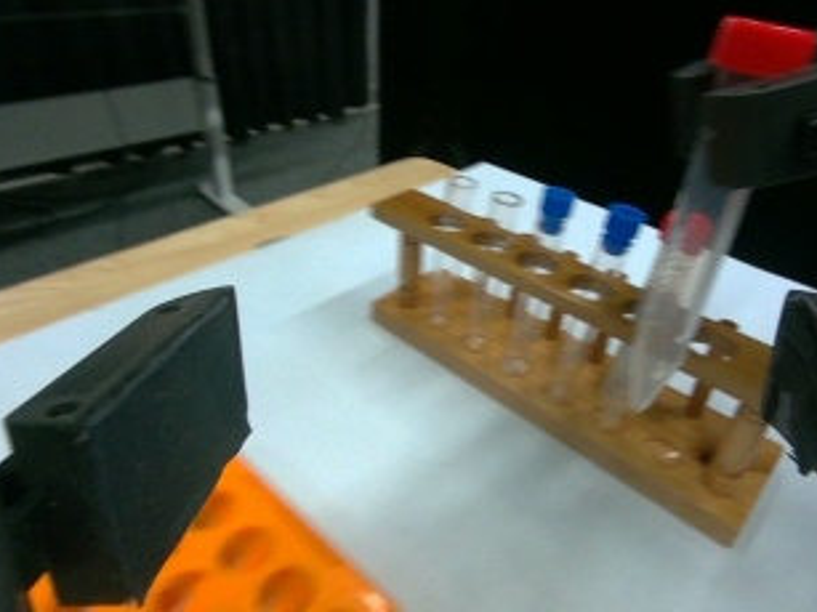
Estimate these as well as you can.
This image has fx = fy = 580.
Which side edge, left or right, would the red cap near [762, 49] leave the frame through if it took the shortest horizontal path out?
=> Right
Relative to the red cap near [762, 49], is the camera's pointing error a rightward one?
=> No
